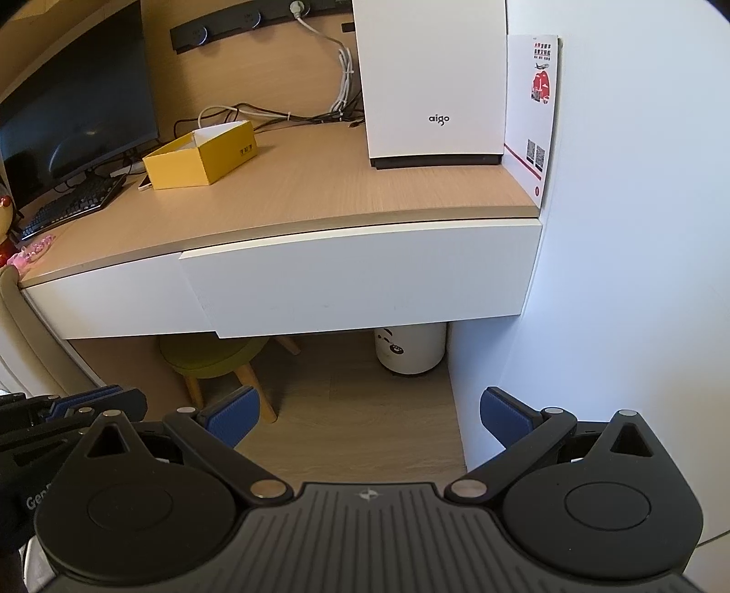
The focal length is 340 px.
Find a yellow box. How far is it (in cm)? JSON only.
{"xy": [196, 159], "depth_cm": 49.1}
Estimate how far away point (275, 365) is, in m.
1.218
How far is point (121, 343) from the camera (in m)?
0.747
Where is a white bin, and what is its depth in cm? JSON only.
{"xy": [406, 349], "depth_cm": 104.3}
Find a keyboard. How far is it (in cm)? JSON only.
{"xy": [95, 192], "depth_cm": 60.0}
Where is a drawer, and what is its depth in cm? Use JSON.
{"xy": [416, 273], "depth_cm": 43.9}
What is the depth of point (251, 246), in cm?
39.9
